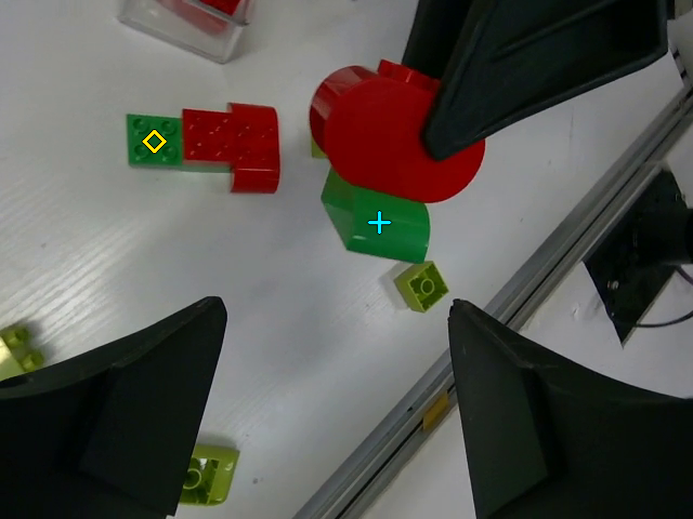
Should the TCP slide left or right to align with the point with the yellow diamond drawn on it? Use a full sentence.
In the photo, the point with the yellow diamond drawn on it is found to the left of the gripper.
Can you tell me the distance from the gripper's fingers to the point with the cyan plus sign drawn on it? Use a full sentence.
The point with the cyan plus sign drawn on it sits 3.6 cm from the gripper's fingertips.
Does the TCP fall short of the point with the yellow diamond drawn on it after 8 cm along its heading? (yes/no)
yes
